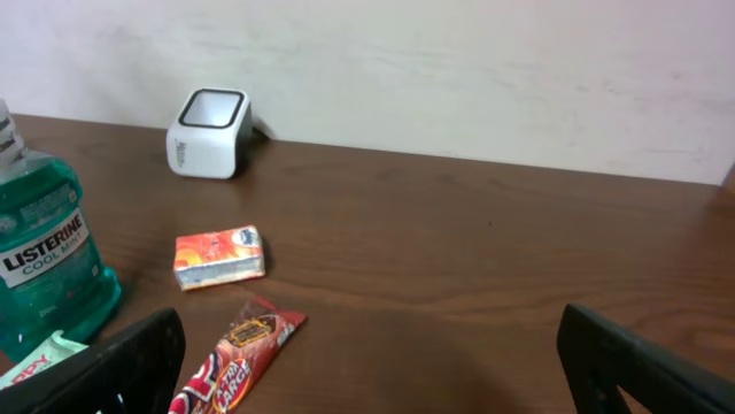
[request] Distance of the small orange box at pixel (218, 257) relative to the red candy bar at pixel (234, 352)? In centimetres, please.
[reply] Approx. 10 centimetres.
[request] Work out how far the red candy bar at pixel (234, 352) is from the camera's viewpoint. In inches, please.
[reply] Approx. 10 inches.
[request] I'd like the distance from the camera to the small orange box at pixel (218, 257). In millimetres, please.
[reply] Approx. 320 millimetres.
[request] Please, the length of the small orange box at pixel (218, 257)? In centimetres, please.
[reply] Approx. 7 centimetres.
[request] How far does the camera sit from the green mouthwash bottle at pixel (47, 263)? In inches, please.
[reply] Approx. 9 inches.
